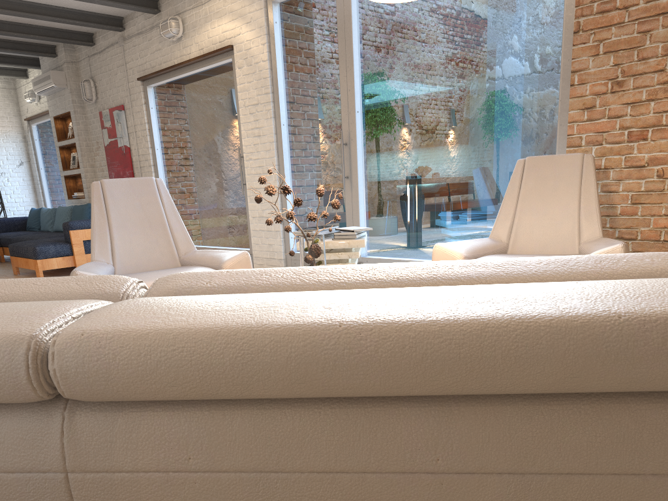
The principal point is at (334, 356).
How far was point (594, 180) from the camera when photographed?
3384 mm

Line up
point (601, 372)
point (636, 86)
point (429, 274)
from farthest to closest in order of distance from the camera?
point (636, 86), point (429, 274), point (601, 372)

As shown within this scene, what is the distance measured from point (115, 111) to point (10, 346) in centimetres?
828

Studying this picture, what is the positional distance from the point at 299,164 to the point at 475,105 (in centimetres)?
202

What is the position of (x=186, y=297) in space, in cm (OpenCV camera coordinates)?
(-20, -8, 77)

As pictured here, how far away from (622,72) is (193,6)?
469cm

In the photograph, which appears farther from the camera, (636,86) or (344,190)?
(344,190)

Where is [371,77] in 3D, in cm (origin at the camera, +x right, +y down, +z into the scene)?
(32, -236, 483)

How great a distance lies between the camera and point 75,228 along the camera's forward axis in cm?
681

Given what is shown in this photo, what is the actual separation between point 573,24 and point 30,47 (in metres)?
7.70

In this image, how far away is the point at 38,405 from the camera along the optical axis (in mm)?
712

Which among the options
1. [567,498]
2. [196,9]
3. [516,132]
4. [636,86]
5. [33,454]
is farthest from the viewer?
[196,9]

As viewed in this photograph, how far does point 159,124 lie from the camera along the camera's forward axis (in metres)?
7.31

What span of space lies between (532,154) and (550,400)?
3852 millimetres

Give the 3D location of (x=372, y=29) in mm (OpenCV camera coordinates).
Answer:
(321, -2707, 4701)

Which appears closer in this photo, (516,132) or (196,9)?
(516,132)

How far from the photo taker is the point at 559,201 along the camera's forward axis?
11.4 feet

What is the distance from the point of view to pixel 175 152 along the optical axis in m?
7.20

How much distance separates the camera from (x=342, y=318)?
637mm

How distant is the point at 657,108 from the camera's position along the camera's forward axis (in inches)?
131

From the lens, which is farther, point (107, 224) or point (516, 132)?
point (516, 132)

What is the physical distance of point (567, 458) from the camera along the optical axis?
64 centimetres

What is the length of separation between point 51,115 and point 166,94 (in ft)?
10.2
